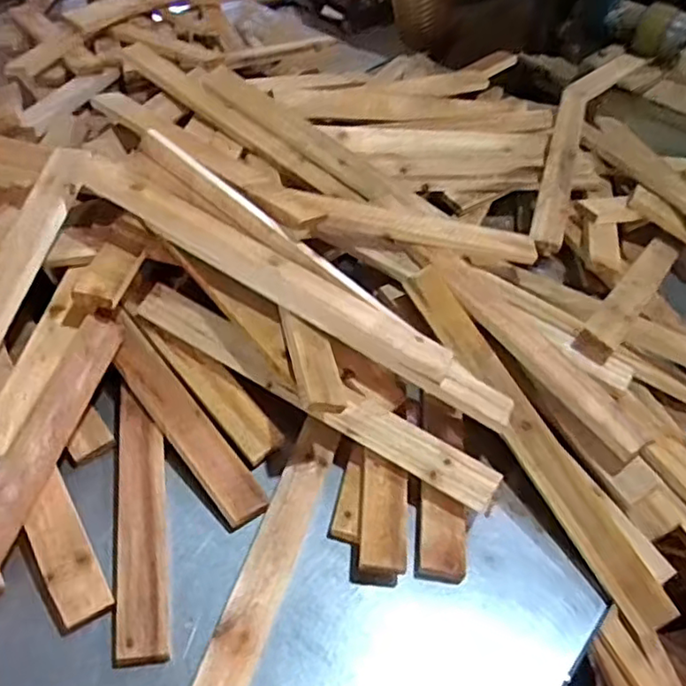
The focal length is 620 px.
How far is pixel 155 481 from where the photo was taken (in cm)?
70.5

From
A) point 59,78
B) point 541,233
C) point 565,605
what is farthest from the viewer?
point 59,78

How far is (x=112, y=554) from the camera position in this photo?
2.173ft

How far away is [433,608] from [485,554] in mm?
88

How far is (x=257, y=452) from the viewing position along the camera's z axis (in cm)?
74.8

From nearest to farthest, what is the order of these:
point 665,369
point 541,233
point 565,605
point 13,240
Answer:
point 565,605
point 13,240
point 665,369
point 541,233

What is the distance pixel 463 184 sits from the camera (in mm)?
1132

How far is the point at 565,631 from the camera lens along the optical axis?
0.660 metres

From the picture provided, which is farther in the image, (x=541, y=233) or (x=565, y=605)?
(x=541, y=233)

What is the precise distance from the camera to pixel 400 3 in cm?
172.2

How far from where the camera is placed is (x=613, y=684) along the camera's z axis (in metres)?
1.250

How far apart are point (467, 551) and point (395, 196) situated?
577 millimetres

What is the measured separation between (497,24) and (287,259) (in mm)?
1630

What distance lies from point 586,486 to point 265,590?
1.264 ft

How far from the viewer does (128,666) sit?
59.0 cm

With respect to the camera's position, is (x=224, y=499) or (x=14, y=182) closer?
(x=224, y=499)

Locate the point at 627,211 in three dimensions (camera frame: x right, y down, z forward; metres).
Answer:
(0.519, -0.240, 1.136)

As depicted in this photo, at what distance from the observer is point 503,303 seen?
2.945 ft

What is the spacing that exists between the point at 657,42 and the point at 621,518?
126.3 centimetres

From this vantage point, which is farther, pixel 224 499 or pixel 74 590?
pixel 224 499

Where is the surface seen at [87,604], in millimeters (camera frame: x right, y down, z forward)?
(-250, 255, 607)

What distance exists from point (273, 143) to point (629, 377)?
65.6 centimetres

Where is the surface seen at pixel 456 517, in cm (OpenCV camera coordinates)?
(12.9, 19.9, 70.8)
